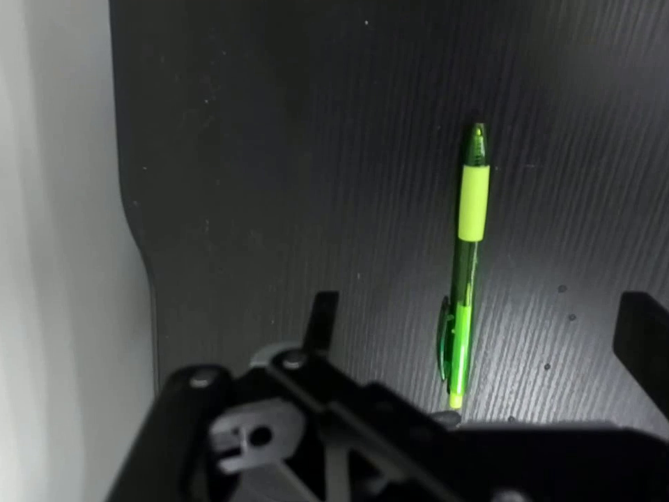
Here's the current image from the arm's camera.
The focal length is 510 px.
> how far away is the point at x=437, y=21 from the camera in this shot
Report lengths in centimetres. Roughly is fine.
~20 centimetres
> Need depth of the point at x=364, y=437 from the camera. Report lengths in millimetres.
~85 millimetres
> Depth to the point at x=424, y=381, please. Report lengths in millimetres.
~266 millimetres
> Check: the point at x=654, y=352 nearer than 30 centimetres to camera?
yes
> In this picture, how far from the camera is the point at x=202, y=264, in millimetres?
~262 millimetres
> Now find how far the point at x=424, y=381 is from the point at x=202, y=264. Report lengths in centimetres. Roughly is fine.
~13 centimetres
